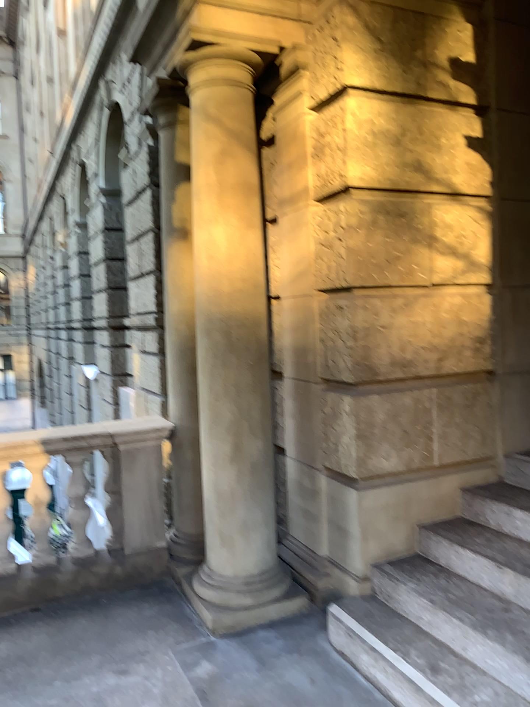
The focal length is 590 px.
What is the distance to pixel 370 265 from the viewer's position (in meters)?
3.11

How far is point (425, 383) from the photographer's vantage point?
3.29m

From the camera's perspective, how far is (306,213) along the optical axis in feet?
10.9

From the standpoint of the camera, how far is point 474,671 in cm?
241

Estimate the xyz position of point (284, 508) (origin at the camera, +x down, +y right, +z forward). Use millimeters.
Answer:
(1024, 129, 3693)

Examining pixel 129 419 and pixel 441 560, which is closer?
pixel 441 560

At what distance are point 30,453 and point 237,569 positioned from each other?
139 centimetres

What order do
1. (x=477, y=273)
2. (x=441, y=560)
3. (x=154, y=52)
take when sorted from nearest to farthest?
(x=441, y=560) < (x=477, y=273) < (x=154, y=52)

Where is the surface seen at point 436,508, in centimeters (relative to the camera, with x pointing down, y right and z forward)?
(92, 98, 332)

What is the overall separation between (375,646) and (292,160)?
2581mm

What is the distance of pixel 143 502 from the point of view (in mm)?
3711

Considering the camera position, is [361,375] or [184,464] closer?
[361,375]

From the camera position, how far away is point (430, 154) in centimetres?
326

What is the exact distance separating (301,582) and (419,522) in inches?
30.0

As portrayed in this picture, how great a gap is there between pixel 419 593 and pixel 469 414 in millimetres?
1134

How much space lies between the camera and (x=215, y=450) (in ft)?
10.5

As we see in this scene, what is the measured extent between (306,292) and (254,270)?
0.34 metres

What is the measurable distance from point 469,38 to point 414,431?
88.6 inches

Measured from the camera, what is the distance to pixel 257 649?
114 inches

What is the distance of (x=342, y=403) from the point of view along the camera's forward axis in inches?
121

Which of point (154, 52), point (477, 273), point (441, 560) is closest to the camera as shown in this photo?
point (441, 560)

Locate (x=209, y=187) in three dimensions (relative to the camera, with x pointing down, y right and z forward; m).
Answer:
(-0.85, -0.29, 3.13)

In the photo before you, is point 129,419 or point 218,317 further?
point 129,419
